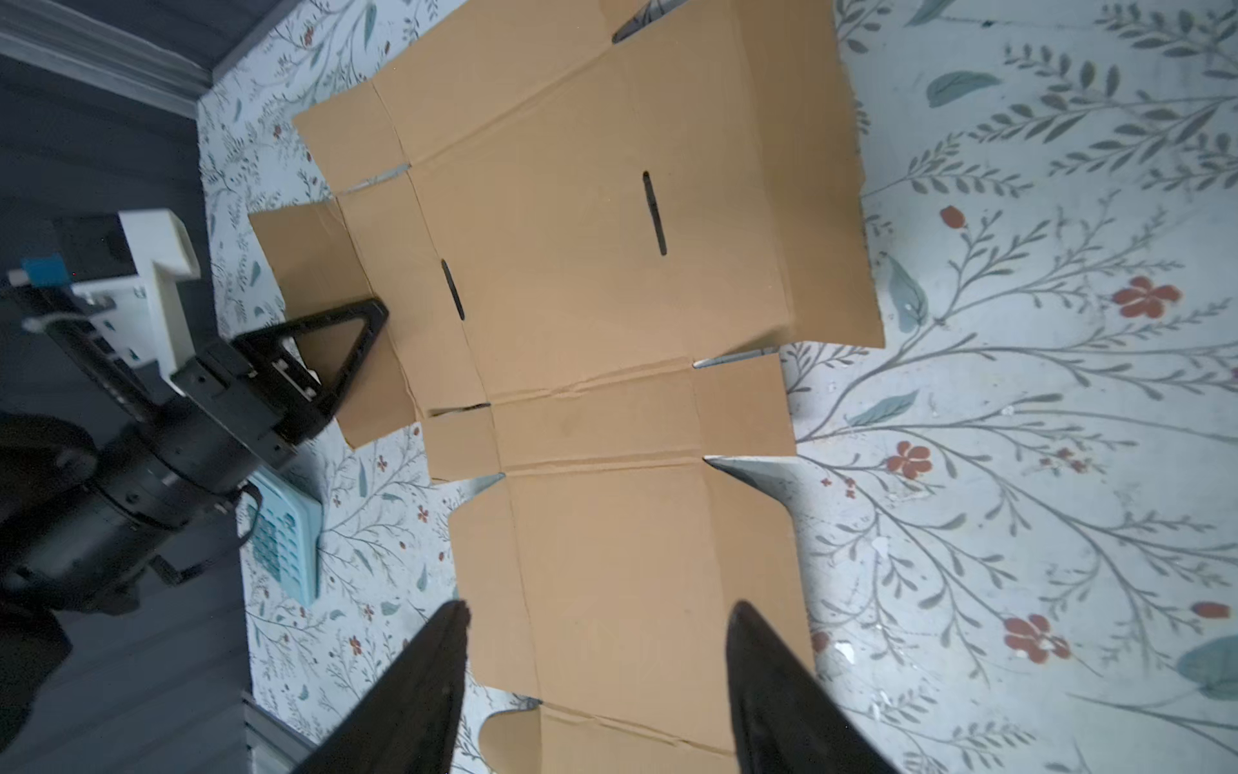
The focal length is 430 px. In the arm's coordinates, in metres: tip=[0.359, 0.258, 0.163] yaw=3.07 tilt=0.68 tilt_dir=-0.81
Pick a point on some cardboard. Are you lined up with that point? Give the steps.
Cardboard: pixel (608, 227)
Where the gripper would land, going straight down: (751, 479)
Error right in the image ≈ -0.073 m
Error up in the image ≈ 0.126 m
Image right, in the arm's axes = (cos(yaw), sin(yaw)) = (cos(3.07), sin(3.07)) = (-0.997, 0.072)
Image up, in the arm's axes = (-sin(yaw), cos(yaw)) = (-0.072, -0.997)
Move = error right × image right + error up × image up = -0.073 × (-0.997, 0.072) + 0.126 × (-0.072, -0.997) = (0.064, -0.131) m
Target = tip + move = (0.359, 0.258) + (0.064, -0.131) = (0.423, 0.127) m
Distance to move = √(0.064² + (-0.131)²) = 0.146 m
Lined up (within 0.02 m)? 0.146 ≥ 0.02, so no
